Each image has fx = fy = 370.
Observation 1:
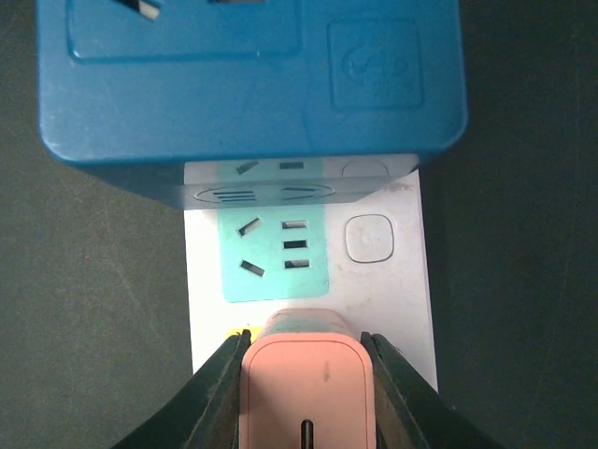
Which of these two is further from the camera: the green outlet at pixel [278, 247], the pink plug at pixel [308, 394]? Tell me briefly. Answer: The more distant is the green outlet.
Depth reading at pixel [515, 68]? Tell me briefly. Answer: Maybe 15.1 centimeters.
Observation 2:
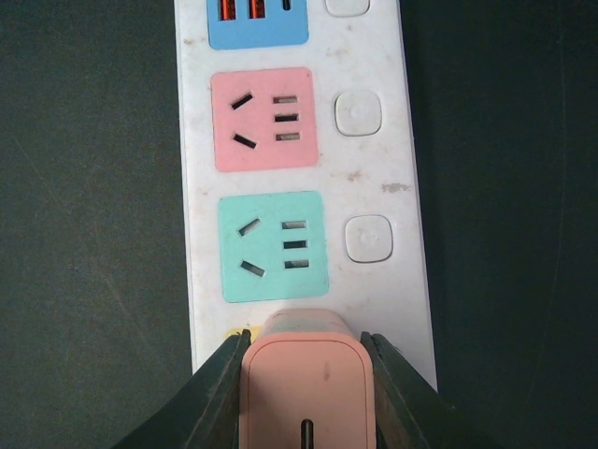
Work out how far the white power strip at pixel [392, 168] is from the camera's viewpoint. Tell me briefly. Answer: Its depth is about 12.3 centimeters.
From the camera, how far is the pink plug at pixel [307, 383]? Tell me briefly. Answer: It's roughly 7.5 centimeters from the lens.
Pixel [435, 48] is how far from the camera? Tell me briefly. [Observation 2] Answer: Maybe 15.3 centimeters.
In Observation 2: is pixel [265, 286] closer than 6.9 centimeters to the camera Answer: No.
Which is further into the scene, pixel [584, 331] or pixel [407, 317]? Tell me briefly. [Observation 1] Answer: Pixel [584, 331] is the farther one.
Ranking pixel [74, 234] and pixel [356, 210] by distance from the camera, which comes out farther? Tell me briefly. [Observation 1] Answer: Pixel [74, 234] is the more distant one.
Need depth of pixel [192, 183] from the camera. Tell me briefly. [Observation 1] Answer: Roughly 6.8 centimeters.
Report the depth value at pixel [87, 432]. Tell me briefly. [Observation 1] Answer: I'd say 14.1 centimeters.
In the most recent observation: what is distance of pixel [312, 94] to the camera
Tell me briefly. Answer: 12.3 centimeters from the camera.
